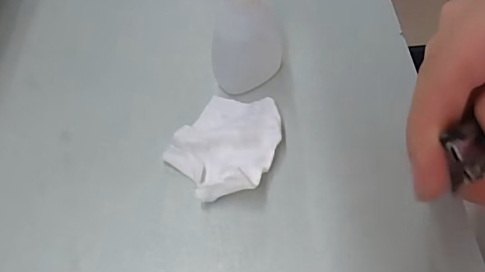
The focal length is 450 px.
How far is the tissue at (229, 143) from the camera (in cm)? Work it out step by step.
Endpoints: (163, 153), (275, 153)
Actual size ≈ 5.0 cm
Size in pixels = 275 − 163 = 112 px
Distance from the camera = focal length × actual size / size in pixels = 450 × 5.0 / 112 = 20.1 cm
